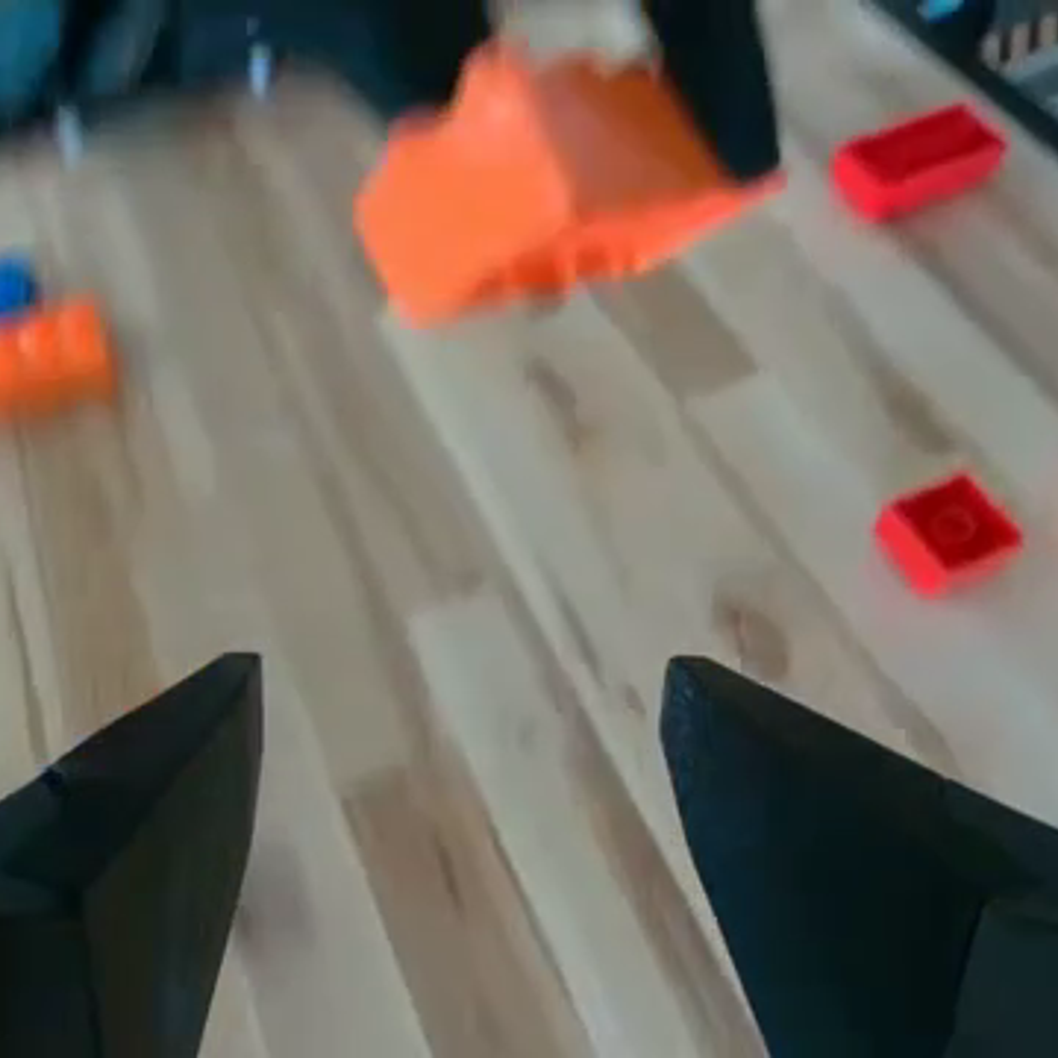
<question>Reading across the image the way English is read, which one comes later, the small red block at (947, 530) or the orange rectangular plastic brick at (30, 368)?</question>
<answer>The small red block</answer>
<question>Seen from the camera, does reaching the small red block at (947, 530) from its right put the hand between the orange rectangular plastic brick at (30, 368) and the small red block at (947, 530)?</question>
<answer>No</answer>
